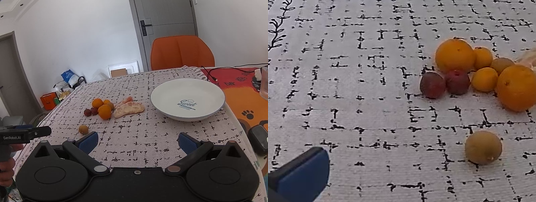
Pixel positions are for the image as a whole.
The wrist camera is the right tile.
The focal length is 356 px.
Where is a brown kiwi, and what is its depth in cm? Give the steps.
Location: (483, 147)
Endpoints: (464, 148), (502, 148)
Size in the image = 502 − 464 = 38 px
Physical size ≈ 2.9 cm
Depth = focal length × physical size / size in the image = 356 × 2.9 / 38 = 27.2 cm
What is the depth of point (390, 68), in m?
0.356
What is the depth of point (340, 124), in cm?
28.4
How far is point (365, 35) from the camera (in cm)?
40.8
